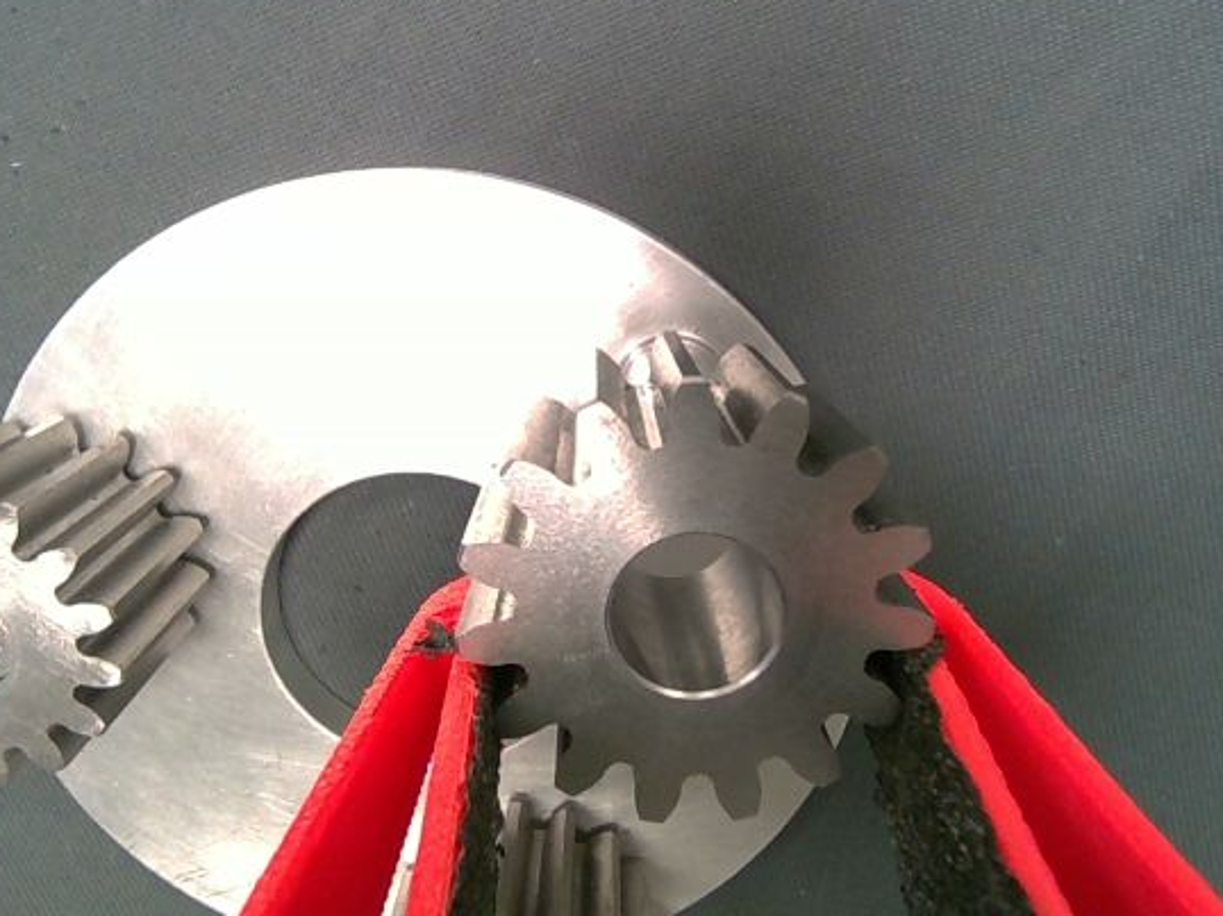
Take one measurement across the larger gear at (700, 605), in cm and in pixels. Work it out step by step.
True span ≈ 3.7 cm
Edges: (513, 452), (836, 715)
Span in pixels = sqrt((836 - 513)^2 + (715 - 452)^2) = 417 px
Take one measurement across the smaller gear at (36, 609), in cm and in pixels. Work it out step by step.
True span ≈ 4.3 cm
Edges: (36, 430), (36, 762)
Span in pixels = 762 - 430 = 332 px
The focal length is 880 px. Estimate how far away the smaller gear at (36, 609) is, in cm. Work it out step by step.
Distance = focal length * true span / span in pixels = 880 * 4.3 / 332 = 11.4 cm
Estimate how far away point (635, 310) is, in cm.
12.4
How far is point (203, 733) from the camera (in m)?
0.142
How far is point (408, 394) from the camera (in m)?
0.126
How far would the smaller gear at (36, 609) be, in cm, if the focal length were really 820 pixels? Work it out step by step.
Distance = focal length * true span / span in pixels = 820 * 4.3 / 332 = 10.6 cm
